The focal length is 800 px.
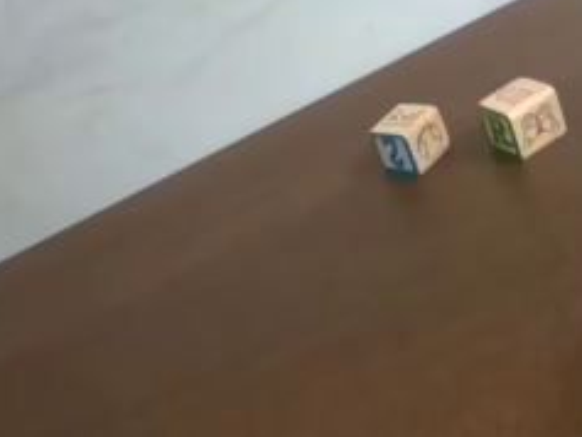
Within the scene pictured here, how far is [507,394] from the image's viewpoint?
31.9cm

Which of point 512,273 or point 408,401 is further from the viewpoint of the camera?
point 512,273

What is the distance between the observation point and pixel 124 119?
607mm

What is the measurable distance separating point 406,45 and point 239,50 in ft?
0.429

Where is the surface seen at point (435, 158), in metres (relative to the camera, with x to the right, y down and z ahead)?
(0.084, -0.036, 0.481)

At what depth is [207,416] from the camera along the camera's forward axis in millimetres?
379

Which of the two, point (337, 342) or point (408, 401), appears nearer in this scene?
point (408, 401)

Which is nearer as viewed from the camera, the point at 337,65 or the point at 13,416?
the point at 13,416

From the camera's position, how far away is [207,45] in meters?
0.595

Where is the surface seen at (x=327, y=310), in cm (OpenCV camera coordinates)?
(1.8, 4.7, 40.9)

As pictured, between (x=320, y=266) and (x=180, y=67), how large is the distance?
23.1cm

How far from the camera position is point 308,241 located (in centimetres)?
46.9

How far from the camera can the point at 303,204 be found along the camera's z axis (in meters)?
0.507

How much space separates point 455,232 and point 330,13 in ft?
0.828

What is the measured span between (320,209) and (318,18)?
18.3 centimetres

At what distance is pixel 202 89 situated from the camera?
610 millimetres

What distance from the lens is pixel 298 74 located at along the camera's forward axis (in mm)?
620

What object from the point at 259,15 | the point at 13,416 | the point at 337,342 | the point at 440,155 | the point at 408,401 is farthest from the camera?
the point at 259,15

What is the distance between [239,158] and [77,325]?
0.593ft

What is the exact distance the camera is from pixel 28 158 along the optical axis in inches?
23.80

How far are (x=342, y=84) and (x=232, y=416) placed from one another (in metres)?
0.332

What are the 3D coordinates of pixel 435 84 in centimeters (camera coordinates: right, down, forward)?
(9.9, -9.3, 56.6)

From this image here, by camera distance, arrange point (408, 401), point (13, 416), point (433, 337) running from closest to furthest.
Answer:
point (408, 401) < point (433, 337) < point (13, 416)
